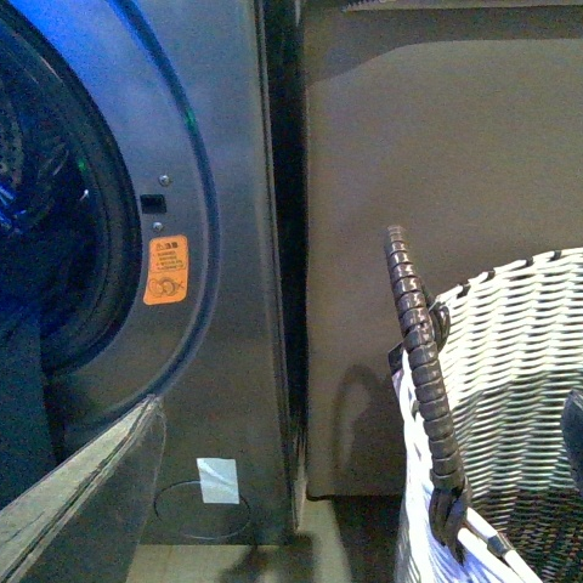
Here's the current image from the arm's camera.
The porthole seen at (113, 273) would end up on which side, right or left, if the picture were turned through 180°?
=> right
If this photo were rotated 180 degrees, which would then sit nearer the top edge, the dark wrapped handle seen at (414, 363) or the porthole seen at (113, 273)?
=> the dark wrapped handle
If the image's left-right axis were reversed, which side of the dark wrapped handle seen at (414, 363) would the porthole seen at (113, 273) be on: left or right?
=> right
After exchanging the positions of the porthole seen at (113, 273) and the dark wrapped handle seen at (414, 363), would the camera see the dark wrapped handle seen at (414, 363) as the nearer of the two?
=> no
